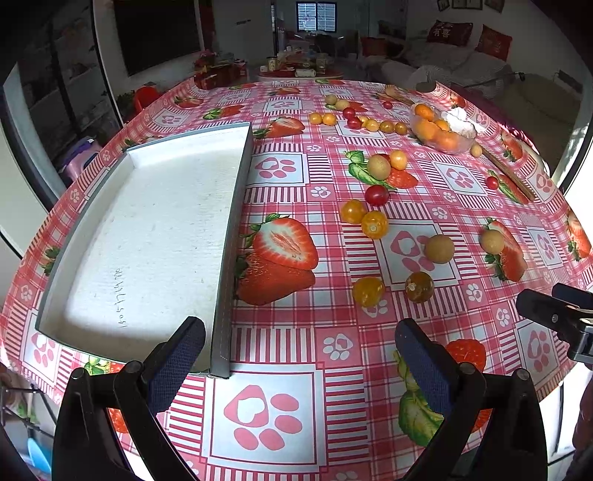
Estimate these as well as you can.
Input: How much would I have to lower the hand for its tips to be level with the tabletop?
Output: about 0.8 inches
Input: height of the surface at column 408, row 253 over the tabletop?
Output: about 0.0 inches
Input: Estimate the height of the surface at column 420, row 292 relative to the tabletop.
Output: about 0.6 inches
